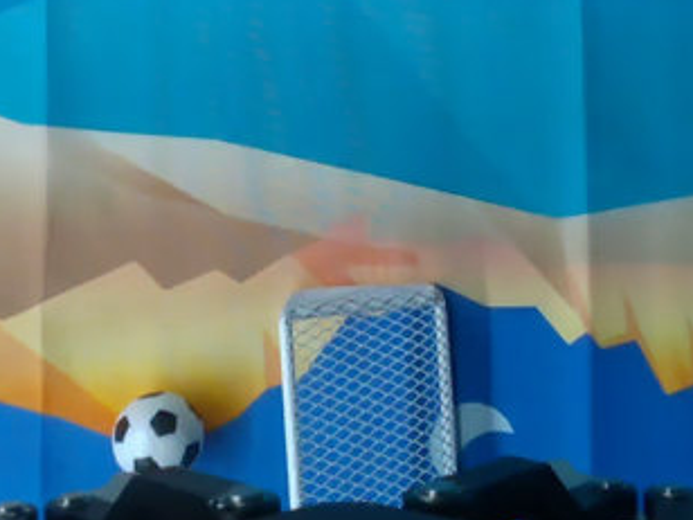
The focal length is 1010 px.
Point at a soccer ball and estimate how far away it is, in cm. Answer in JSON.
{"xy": [160, 424], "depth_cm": 37.6}
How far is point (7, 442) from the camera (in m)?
0.403
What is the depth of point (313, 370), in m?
0.404
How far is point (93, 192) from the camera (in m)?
0.405
